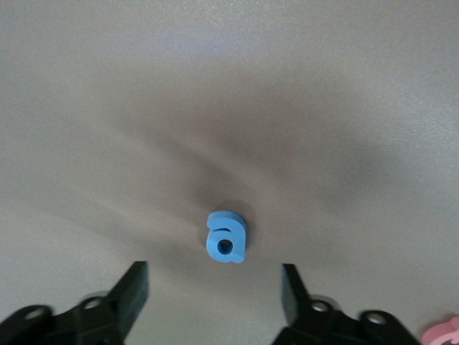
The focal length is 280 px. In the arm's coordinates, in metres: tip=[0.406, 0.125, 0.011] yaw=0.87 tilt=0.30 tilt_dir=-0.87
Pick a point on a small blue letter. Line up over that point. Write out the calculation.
Small blue letter: at (227, 238)
Where the gripper would land: (216, 265)
Offset right in the picture ≈ 0.008 m
Offset up in the picture ≈ 0.022 m
Picture right, in the arm's axes = (cos(yaw), sin(yaw)) = (cos(0.87), sin(0.87)) = (0.645, 0.764)
Picture up, in the arm's axes = (-sin(yaw), cos(yaw)) = (-0.764, 0.645)
Move = offset right × picture right + offset up × picture up = 0.008 × (0.645, 0.764) + 0.022 × (-0.764, 0.645) = (-0.012, 0.020) m
Goal = tip + move = (0.406, 0.125) + (-0.012, 0.020) = (0.394, 0.145) m
Distance to move = √((-0.012)² + 0.020²) = 0.023 m
Lined up to begin with (within 0.02 m)? 0.023 ≥ 0.02, so no
